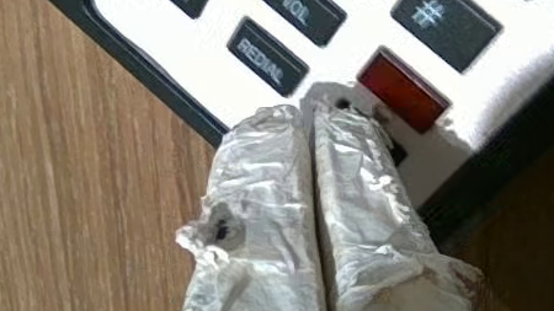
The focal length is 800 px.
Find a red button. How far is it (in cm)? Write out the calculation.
Position in the image: (403, 90)
Endpoints: (370, 63), (434, 121)
Span in pixels = sqrt((434 - 370)^2 + (121 - 63)^2) = 86 px
True span ≈ 1.4 cm
Depth = focal length * true span / span in pixels = 800 * 1.4 / 86 = 13.0 cm
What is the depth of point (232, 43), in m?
0.14
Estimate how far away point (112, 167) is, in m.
0.21
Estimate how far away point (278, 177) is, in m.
0.11
